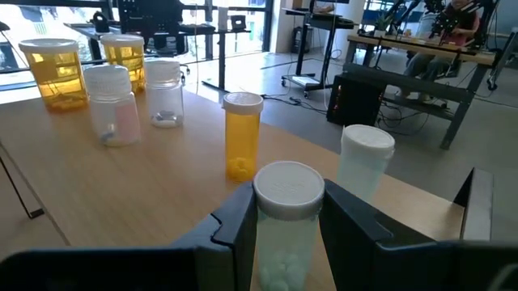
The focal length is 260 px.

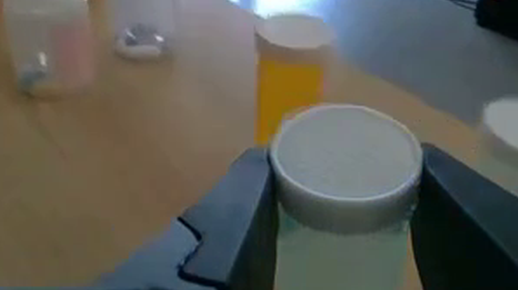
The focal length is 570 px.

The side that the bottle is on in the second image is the left.
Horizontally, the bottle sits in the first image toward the left.
